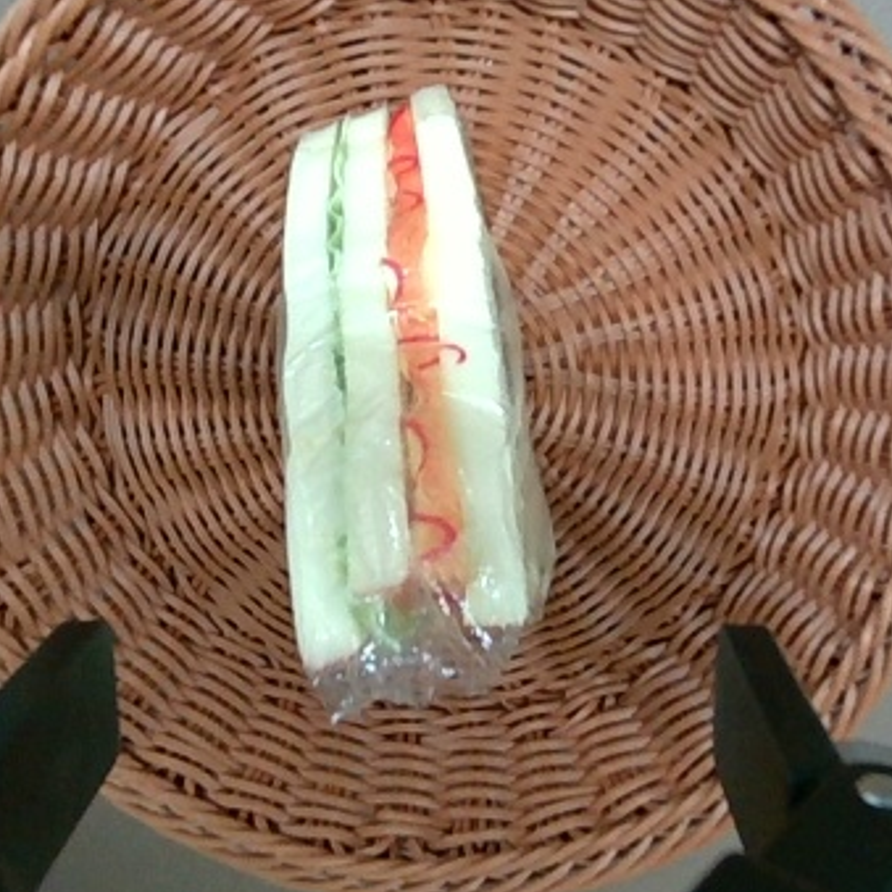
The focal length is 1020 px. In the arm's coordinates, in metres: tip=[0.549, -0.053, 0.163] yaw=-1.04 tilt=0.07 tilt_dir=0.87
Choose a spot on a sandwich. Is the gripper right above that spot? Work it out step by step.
Sandwich: pixel (398, 406)
Spot straight below the gripper: (441, 558)
Gap right in the picture: about -0.011 m
Gap up in the picture: about 0.027 m
Picture right, in the arm's axes = (cos(yaw), sin(yaw)) = (cos(-1.04), sin(-1.04)) = (0.506, -0.862)
Picture up, in the arm's axes = (-sin(yaw), cos(yaw)) = (0.862, 0.506)
Move = gap right * picture right + gap up * picture up = -0.011 * (0.506, -0.862) + 0.027 * (0.862, 0.506) = (0.018, 0.023) m
Goal = tip + move = (0.549, -0.053) + (0.018, 0.023) = (0.567, -0.030) m
Length of the move = sqrt(0.018^2 + 0.023^2) = 0.029 m
Lined up (within 0.02 m)? 0.029 >= 0.02, so no
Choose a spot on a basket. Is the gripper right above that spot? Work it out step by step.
Basket: pixel (759, 330)
Spot straight below the gripper: (441, 558)
Gap right in the picture: about 0.087 m
Gap up in the picture: about 0.032 m
Picture right, in the arm's axes = (cos(yaw), sin(yaw)) = (cos(-1.04), sin(-1.04)) = (0.506, -0.862)
Picture up, in the arm's axes = (-sin(yaw), cos(yaw)) = (0.862, 0.506)
Move = gap right * picture right + gap up * picture up = 0.087 * (0.506, -0.862) + 0.032 * (0.862, 0.506) = (0.072, -0.059) m
Goal = tip + move = (0.549, -0.053) + (0.072, -0.059) = (0.621, -0.112) m
Length of the move = sqrt(0.072^2 + (-0.059)^2) = 0.093 m
Lined up (within 0.02 m)? 0.093 >= 0.02, so no
